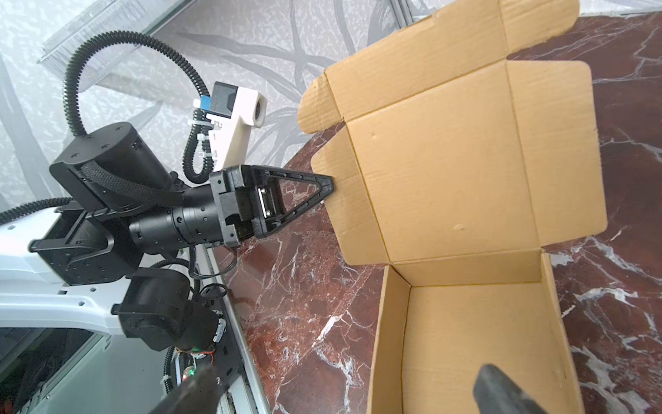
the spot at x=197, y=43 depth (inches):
24.0
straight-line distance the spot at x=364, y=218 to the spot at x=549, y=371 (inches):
8.0
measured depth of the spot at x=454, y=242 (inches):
11.0
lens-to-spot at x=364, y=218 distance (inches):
12.1
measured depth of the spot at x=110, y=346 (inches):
25.9
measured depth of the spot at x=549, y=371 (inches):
9.5
